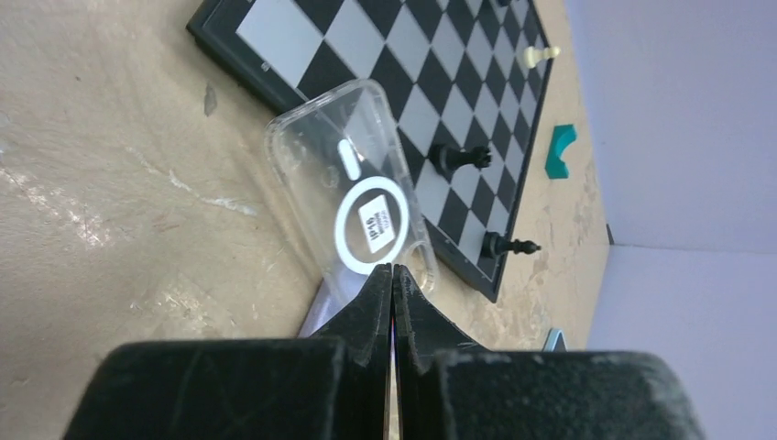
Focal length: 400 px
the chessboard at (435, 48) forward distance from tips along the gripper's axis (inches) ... 8
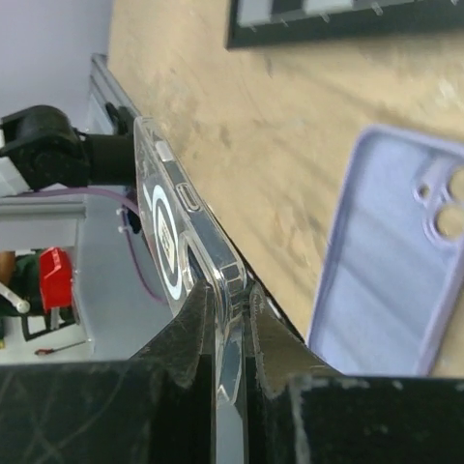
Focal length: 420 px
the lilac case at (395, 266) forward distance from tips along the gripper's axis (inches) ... 2
